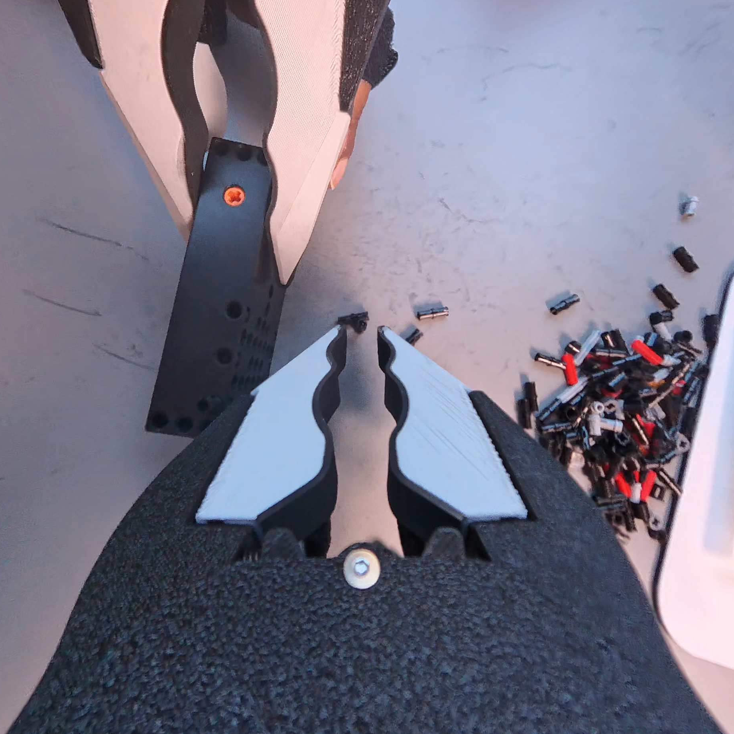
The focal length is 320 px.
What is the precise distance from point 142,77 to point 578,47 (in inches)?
9.46

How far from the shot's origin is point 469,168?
181mm

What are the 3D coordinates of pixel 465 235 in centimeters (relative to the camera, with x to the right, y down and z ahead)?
(5.5, -7.3, 17.8)

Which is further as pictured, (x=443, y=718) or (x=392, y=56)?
(x=392, y=56)

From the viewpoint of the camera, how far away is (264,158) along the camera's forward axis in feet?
0.374

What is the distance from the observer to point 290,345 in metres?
0.167

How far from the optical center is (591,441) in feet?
0.561

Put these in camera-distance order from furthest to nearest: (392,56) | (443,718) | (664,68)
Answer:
(664,68) → (392,56) → (443,718)

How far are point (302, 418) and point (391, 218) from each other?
0.134m

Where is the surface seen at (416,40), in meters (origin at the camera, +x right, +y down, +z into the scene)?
(0.028, -0.187, 0.182)

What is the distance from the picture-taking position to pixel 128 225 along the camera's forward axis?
6.40 inches

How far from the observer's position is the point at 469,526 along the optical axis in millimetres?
63

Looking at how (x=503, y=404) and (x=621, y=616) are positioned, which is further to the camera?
(x=503, y=404)

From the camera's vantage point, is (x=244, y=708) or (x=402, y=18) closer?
(x=244, y=708)

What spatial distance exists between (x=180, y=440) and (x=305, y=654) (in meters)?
0.143

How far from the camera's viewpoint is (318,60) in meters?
0.090

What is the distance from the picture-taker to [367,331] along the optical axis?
0.559 ft

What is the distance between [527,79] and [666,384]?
18.9cm

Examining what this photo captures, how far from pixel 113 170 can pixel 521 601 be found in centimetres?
23.6

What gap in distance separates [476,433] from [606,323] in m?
0.152

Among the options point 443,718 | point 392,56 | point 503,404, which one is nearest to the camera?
point 443,718

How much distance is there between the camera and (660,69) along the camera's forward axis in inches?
7.64

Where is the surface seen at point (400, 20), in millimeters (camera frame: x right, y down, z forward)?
(19, -199, 182)
